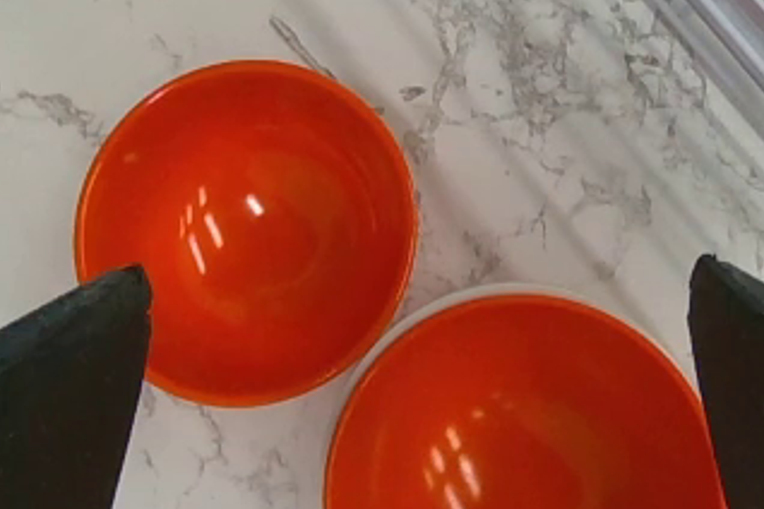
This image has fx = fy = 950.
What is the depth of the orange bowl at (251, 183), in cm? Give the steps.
Real span ≈ 11.0 cm
Opposite edges: (156, 90), (346, 368)
Apparent span = sqrt((346 - 156)^2 + (368 - 90)^2) = 337 px
Depth = focal length * real span / apparent span = 950 * 11.0 / 337 = 31.0 cm
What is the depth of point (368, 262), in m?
0.319
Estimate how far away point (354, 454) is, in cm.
28.0
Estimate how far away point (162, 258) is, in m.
0.323
